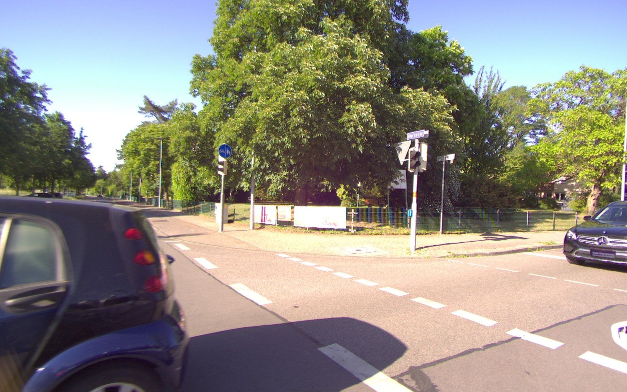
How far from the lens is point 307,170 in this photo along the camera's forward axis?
13.6 m

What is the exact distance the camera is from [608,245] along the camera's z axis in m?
7.48

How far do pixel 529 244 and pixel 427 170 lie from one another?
555 cm

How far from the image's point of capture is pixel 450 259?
316 inches

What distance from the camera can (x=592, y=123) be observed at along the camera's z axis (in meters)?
23.1

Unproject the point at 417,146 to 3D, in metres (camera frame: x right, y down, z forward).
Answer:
(3.12, -1.53, 9.91)

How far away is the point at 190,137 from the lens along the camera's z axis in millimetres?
18467

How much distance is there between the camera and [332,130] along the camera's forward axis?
35.2 ft

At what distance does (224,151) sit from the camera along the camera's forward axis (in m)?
14.2

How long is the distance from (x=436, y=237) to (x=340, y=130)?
191 inches

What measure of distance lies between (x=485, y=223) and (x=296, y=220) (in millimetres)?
9461

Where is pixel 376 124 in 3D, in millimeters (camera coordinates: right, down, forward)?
(2191, -2564, 11662)

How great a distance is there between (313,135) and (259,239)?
12.8ft

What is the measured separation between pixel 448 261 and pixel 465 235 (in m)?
4.73

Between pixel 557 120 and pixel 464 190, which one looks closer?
pixel 464 190

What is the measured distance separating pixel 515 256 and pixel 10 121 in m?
29.9

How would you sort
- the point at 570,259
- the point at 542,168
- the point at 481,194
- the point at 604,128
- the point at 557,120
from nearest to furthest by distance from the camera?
1. the point at 570,259
2. the point at 481,194
3. the point at 604,128
4. the point at 557,120
5. the point at 542,168

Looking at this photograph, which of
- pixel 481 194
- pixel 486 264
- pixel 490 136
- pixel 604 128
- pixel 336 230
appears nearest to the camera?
pixel 486 264

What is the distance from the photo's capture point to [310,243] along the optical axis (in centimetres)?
1015

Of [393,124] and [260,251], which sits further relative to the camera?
[393,124]

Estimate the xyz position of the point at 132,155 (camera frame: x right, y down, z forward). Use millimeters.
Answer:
(-27291, -6081, 47801)

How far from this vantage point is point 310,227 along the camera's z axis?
43.2ft

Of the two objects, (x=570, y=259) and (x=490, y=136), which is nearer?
(x=570, y=259)
